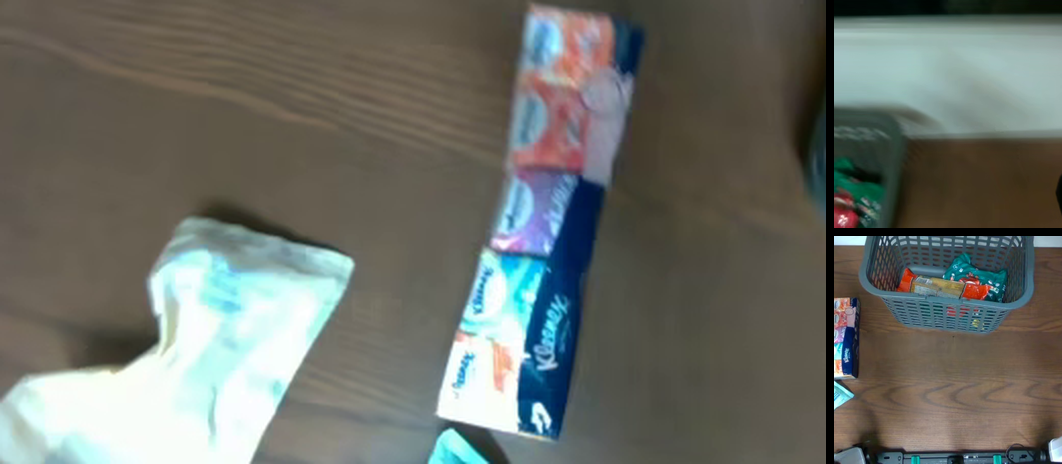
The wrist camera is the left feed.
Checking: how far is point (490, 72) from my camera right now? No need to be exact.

About 0.48 meters.

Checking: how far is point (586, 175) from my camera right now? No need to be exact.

About 0.39 meters.

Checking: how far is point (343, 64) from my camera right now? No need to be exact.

About 0.50 meters.

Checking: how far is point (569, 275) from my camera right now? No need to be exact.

About 0.38 meters.

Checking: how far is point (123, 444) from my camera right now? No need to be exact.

About 0.44 meters.

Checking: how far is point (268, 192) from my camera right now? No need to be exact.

About 0.49 meters.

